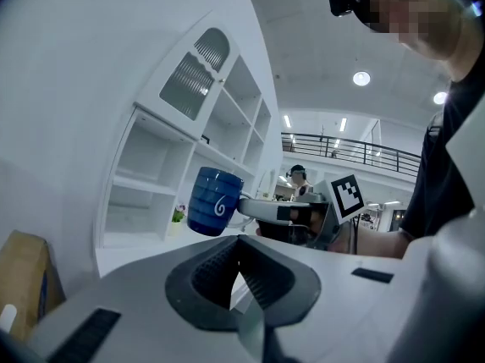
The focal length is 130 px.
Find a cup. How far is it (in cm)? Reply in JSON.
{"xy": [213, 201], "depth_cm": 17.3}
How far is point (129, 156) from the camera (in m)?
0.512
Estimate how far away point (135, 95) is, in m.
0.310
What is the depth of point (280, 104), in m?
4.906
